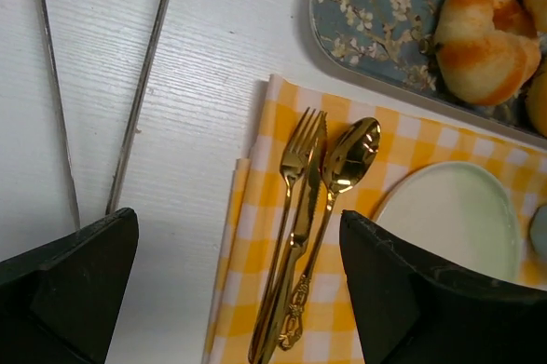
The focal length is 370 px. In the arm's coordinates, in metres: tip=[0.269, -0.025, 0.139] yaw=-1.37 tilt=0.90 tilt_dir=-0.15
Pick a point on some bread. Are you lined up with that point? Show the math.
Bread: pixel (485, 38)
Spot straight below the gripper: (174, 189)
Offset right in the picture ≈ 0.250 m
Offset up in the picture ≈ 0.124 m
Picture right, in the arm's axes = (cos(yaw), sin(yaw)) = (cos(-1.37), sin(-1.37)) = (0.199, -0.980)
Picture up, in the arm's axes = (-sin(yaw), cos(yaw)) = (0.980, 0.199)
Move = offset right · picture right + offset up · picture up = 0.250 · (0.199, -0.980) + 0.124 · (0.980, 0.199) = (0.171, -0.220) m
Target = tip + move = (0.269, -0.025) + (0.171, -0.220) = (0.440, -0.245) m
Distance to move = √(0.171² + (-0.220)²) = 0.279 m
Lined up (within 0.02 m)? 0.279 ≥ 0.02, so no
